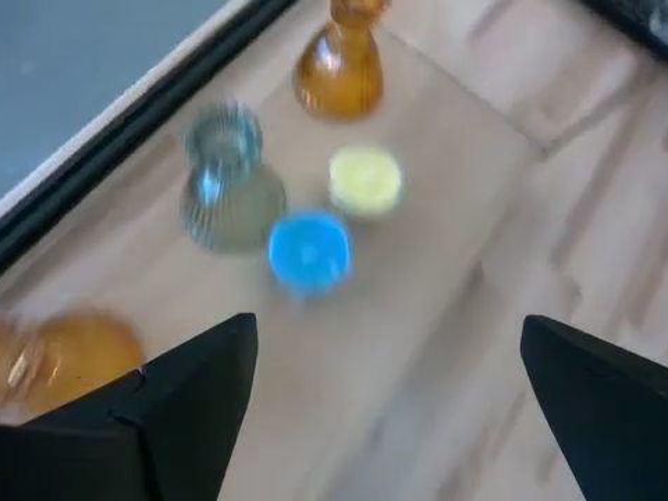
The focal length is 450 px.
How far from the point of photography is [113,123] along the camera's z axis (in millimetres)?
345

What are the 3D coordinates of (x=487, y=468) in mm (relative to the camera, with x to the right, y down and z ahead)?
(114, 161, 325)

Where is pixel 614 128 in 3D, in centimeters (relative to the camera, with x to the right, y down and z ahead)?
(27.4, -11.9, 42.7)

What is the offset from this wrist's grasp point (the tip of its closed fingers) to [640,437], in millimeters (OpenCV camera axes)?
(33, 9, -41)

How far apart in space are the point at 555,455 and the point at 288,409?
21.4 cm

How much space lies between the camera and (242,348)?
0.094m

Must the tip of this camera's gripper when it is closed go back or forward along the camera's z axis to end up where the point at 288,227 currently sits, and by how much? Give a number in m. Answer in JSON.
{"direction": "forward", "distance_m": 0.159}

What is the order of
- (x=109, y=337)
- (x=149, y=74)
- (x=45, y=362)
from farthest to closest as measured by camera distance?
(x=149, y=74) > (x=109, y=337) > (x=45, y=362)

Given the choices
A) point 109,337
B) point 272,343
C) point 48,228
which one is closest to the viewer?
point 109,337

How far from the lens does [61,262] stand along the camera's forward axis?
1.059ft

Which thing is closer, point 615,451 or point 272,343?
point 615,451

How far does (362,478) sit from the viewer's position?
1.023 ft

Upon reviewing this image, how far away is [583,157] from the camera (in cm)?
41.3

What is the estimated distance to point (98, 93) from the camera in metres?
1.262

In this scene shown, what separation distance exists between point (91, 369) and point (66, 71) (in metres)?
1.324

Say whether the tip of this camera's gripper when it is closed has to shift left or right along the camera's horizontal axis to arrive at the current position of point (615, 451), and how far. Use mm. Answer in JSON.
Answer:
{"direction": "right", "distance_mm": 33}

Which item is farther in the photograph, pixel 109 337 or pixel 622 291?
pixel 622 291

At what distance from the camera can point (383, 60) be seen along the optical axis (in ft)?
1.169

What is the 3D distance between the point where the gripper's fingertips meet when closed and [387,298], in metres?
0.196

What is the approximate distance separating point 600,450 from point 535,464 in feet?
0.990

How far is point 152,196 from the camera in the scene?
34.4cm

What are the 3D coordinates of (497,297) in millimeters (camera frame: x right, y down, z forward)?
(134, 38, 363)

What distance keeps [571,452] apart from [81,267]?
32.7 cm

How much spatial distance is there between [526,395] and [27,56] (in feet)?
4.947

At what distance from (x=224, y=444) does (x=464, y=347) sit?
0.290 m

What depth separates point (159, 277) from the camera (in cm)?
28.7

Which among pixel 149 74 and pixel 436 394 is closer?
pixel 436 394
